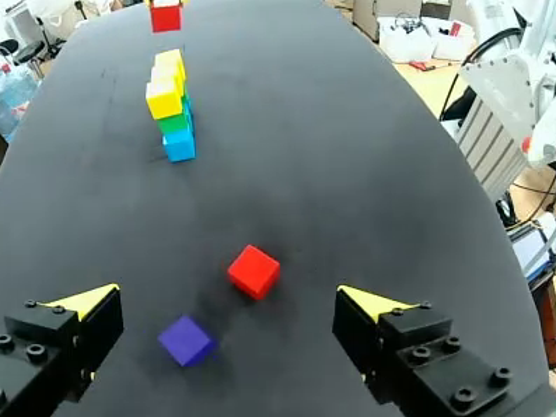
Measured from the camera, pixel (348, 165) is 31.9 centimetres away.
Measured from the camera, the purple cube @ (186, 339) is 19.8 centimetres away.
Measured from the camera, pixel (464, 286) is 24.3 centimetres away.
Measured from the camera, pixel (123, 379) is 20.0 centimetres away.
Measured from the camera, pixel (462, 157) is 32.5 centimetres away.
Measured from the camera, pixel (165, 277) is 25.2 centimetres away.
